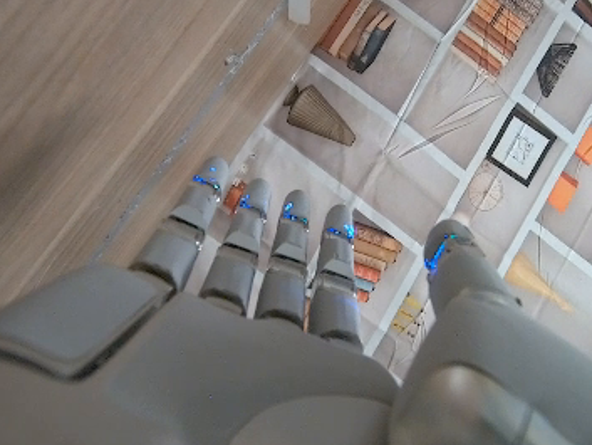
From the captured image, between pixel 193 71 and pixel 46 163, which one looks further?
pixel 193 71

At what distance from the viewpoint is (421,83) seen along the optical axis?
2.210 ft

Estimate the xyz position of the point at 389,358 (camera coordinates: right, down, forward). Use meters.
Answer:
(0.165, 0.221, 0.644)

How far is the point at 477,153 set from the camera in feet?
2.215

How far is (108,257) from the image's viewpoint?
0.372 m

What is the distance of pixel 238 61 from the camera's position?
369mm

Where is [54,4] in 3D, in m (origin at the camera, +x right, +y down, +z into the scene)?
(-0.093, -0.077, 0.148)

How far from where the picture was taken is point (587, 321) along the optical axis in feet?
2.247

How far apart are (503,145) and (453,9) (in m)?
0.249

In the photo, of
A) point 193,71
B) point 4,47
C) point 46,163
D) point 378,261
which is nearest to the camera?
point 4,47

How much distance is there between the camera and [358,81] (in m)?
0.663

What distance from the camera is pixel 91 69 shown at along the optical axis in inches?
7.43

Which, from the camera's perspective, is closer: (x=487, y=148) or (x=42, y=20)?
(x=42, y=20)

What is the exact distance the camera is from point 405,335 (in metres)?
0.647

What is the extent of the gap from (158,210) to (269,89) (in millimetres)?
243

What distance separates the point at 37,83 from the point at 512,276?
733 mm

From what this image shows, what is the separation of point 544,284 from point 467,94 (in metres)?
0.352

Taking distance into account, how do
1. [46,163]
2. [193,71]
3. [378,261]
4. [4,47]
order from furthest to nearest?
[378,261]
[193,71]
[46,163]
[4,47]

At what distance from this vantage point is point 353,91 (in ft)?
2.167

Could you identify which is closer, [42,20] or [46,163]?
[42,20]

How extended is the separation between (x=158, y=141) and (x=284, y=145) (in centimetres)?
34.6

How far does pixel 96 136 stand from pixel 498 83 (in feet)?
2.298

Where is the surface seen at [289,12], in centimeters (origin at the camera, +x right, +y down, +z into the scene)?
(-0.7, -21.1, 41.5)
